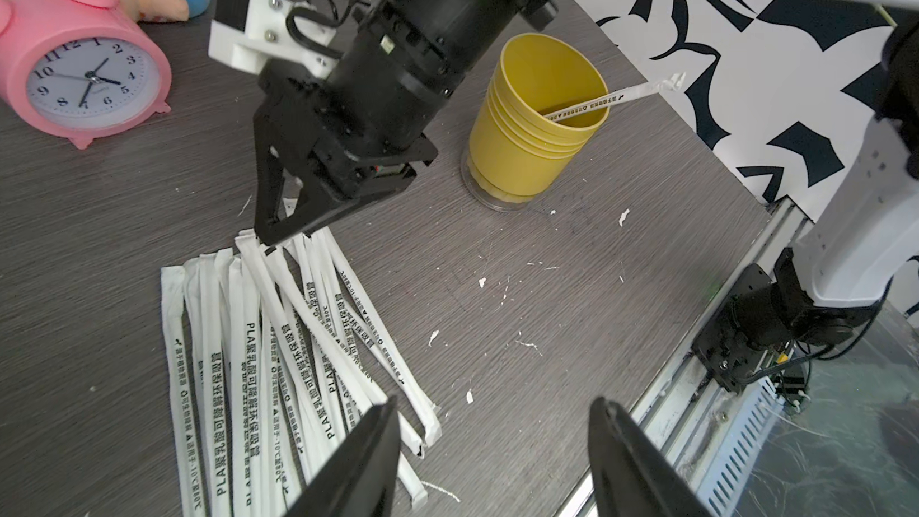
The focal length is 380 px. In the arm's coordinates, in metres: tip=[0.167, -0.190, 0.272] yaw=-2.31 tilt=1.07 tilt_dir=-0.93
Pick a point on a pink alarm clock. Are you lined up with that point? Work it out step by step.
Pink alarm clock: at (69, 61)
Going straight down, the gripper lands at: (384, 455)
Offset right in the image ≈ -0.279 m
Offset up in the image ≈ 0.237 m
Image right, in the arm's axes = (cos(yaw), sin(yaw)) = (cos(-2.31), sin(-2.31)) = (-0.674, -0.739)
Image up, in the arm's axes = (-sin(yaw), cos(yaw)) = (0.739, -0.674)
Move = offset right × image right + offset up × image up = -0.279 × (-0.674, -0.739) + 0.237 × (0.739, -0.674) = (0.363, 0.046) m
New position = tip + move = (0.167, -0.190) + (0.363, 0.046) = (0.530, -0.144) m
Distance to move = √(0.363² + 0.046²) = 0.366 m
Lined up (within 0.02 m)? 0.366 ≥ 0.02, so no
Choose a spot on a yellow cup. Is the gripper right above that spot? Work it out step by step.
Yellow cup: at (520, 149)
Going straight down, the gripper lands at: (384, 455)
Offset right in the image ≈ 0.084 m
Offset up in the image ≈ 0.232 m
Image right, in the arm's axes = (cos(yaw), sin(yaw)) = (cos(-2.31), sin(-2.31)) = (-0.674, -0.739)
Image up, in the arm's axes = (-sin(yaw), cos(yaw)) = (0.739, -0.674)
Move = offset right × image right + offset up × image up = 0.084 × (-0.674, -0.739) + 0.232 × (0.739, -0.674) = (0.115, -0.218) m
New position = tip + move = (0.167, -0.190) + (0.115, -0.218) = (0.282, -0.408) m
Distance to move = √(0.115² + (-0.218)²) = 0.246 m
Lined up (within 0.02 m)? 0.246 ≥ 0.02, so no
